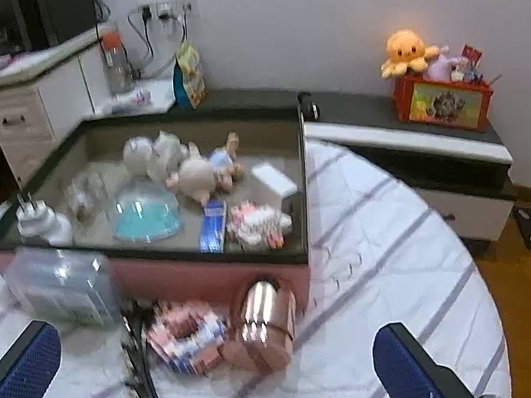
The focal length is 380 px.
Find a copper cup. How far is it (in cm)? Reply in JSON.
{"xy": [259, 345], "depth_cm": 21.7}
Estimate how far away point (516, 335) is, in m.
0.85
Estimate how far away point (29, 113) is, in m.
1.09
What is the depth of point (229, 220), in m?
0.34
